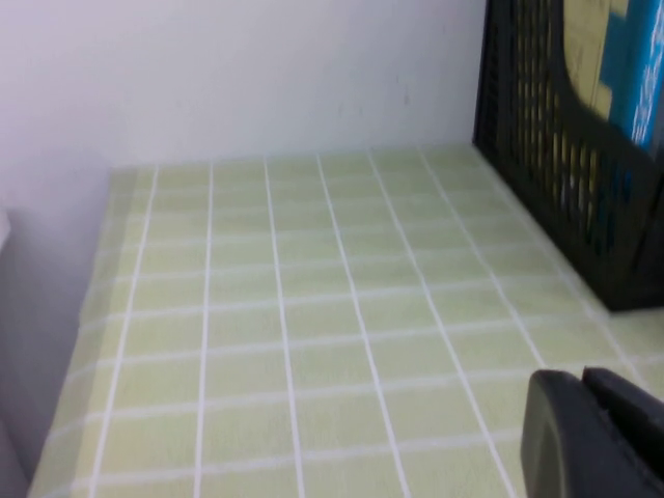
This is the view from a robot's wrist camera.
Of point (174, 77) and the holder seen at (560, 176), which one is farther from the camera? point (174, 77)
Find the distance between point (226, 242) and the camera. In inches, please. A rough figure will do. 19
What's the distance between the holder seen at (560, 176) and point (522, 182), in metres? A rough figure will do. 0.06
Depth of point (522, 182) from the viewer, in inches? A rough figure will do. 20
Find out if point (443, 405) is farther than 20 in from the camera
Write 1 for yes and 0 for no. 0
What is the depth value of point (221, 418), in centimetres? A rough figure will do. 33
